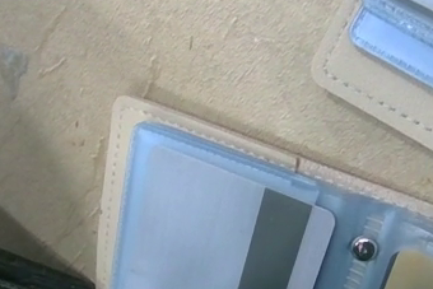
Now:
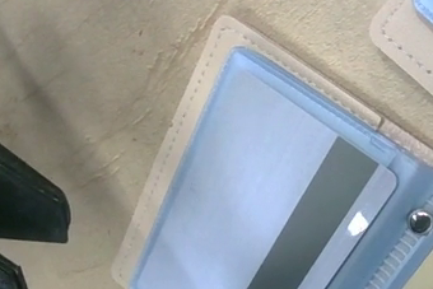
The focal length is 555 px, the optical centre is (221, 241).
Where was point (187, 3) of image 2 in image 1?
[119, 85]
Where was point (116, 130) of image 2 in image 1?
[72, 225]
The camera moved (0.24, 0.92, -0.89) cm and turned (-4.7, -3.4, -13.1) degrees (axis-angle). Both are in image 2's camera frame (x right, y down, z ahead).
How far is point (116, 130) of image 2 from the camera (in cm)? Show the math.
Match in image 1: (72, 225)
Lens distortion: small
Without the rotation = (72, 225) rotated by (4.7, 3.4, 13.1) degrees = (118, 151)
Shift in y = 151 − 130 = 21 px
Pixels from centre = 151 − 241 = -90 px
Depth = (focal length × move down − pixels from centre × move ahead) ÷ shift = (555 × 0.92 − (-90) × (-0.89)) ÷ 21 = (510.6 − 80.1) ÷ 21 = 430.5 ÷ 21 = 20.5 cm
